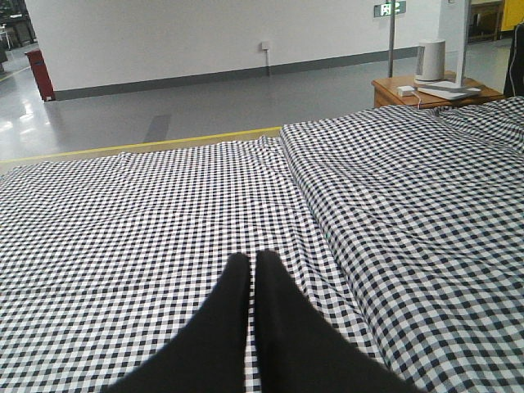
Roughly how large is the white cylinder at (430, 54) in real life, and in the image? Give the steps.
True size ≈ 18.1 cm
Opposite edges: (429, 81), (431, 39)
Apparent size = √((431 - 429)² + (81 - 39)²) = 42 px
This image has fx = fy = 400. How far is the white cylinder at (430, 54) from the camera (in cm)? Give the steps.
Depth = focal length · true size / apparent size = 400 · 18.1 / 42 = 172.4 cm
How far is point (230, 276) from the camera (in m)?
0.11
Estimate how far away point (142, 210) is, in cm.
109.7
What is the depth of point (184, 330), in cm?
9.2
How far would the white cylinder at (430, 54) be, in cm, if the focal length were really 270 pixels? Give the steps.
Depth = focal length · true size / apparent size = 270 · 18.1 / 42 = 116.4 cm
